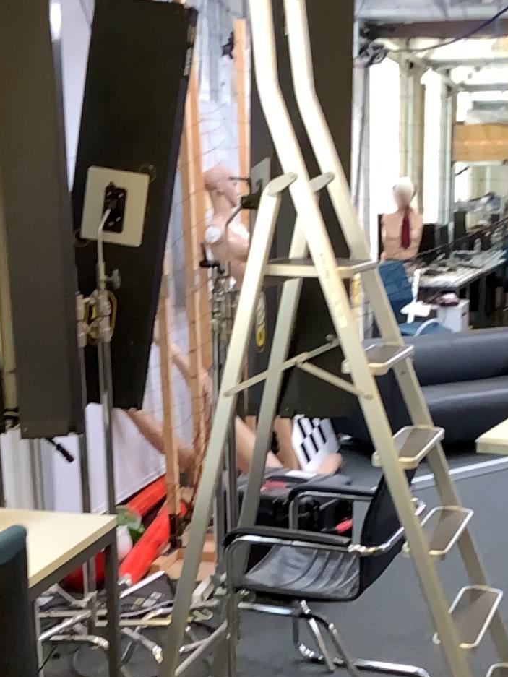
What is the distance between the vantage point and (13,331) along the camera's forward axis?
3.27 metres

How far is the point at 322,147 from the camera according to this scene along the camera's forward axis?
3.04 m

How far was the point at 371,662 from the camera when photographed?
12.7ft

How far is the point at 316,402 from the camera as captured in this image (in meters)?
3.49

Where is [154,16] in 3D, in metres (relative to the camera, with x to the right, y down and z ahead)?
(-0.32, -1.02, 3.82)

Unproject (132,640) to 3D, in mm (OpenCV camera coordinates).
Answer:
(-402, 996, 3750)

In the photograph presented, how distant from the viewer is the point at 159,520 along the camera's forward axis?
4670mm

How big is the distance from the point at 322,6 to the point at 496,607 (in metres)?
1.77

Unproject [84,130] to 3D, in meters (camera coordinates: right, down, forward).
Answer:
(-0.53, -0.64, 3.69)

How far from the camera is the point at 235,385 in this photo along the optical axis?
3066 mm

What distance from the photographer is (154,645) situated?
360 centimetres

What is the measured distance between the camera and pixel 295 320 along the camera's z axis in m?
3.36

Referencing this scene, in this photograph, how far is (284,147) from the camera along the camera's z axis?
120 inches
